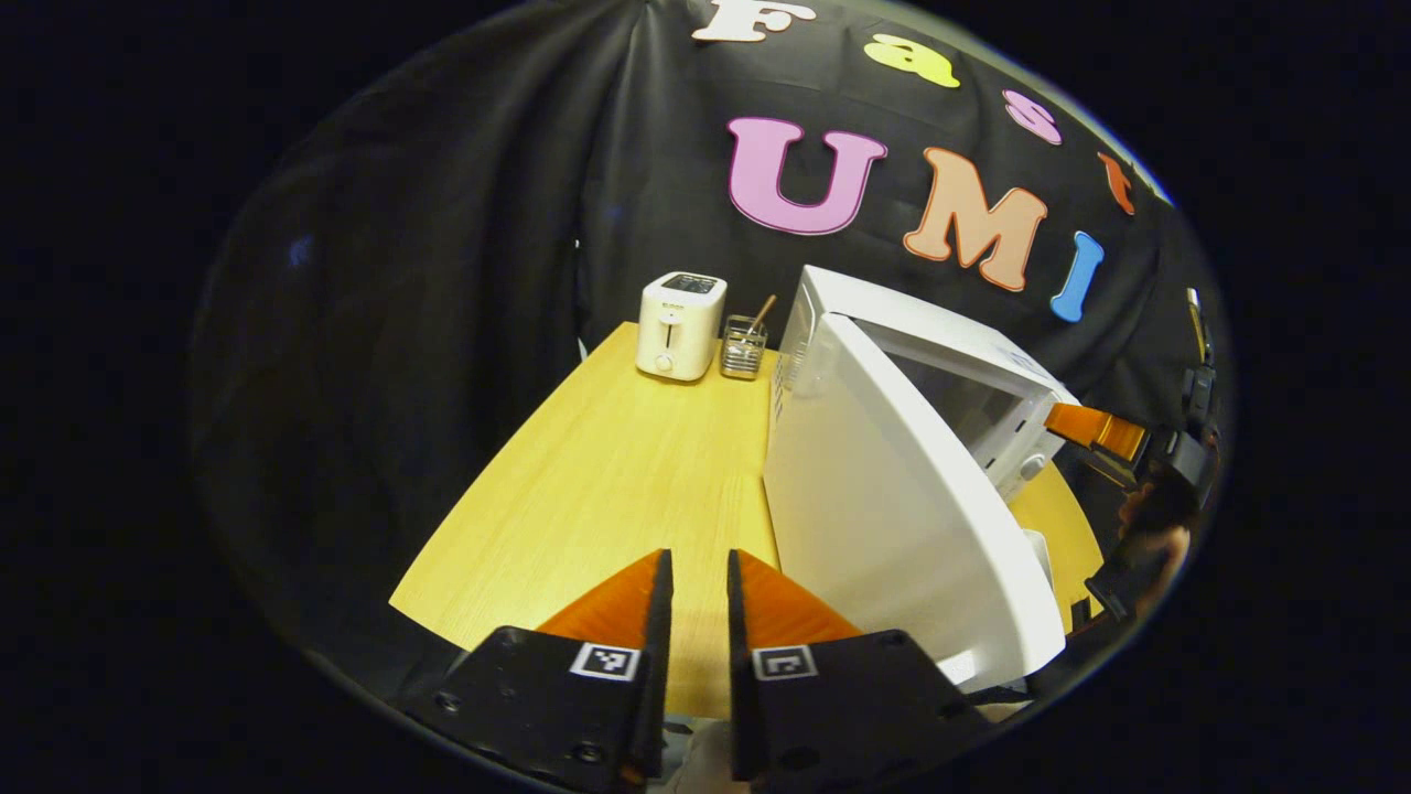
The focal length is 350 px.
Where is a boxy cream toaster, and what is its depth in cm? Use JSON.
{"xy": [684, 299], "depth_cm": 51.3}
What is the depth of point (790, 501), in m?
0.318
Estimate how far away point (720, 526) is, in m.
0.354
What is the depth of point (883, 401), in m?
0.194
